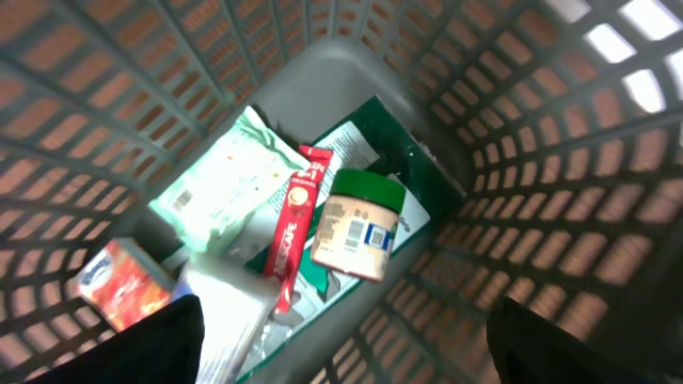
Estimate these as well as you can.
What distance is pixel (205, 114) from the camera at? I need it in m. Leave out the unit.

0.31

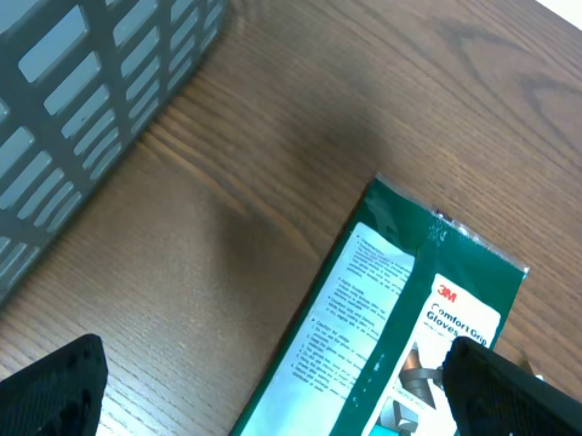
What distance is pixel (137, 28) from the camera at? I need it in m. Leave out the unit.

0.16

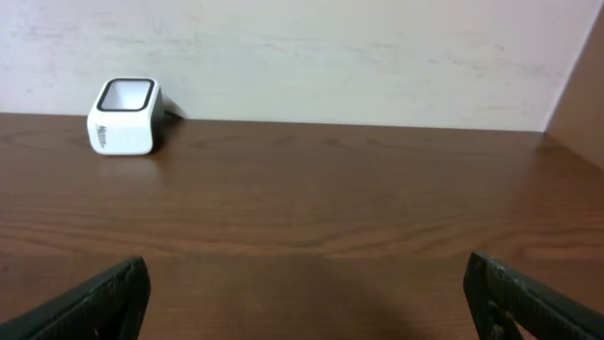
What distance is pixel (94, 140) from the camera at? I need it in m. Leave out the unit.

0.45

